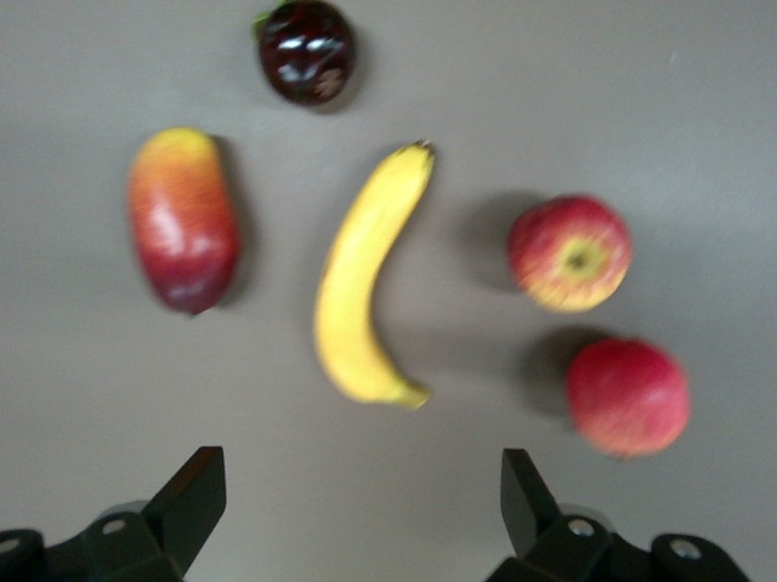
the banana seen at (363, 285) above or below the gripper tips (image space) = above
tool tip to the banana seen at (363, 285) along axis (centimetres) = 15.5
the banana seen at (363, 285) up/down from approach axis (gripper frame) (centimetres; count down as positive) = -5.6
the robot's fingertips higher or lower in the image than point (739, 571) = higher
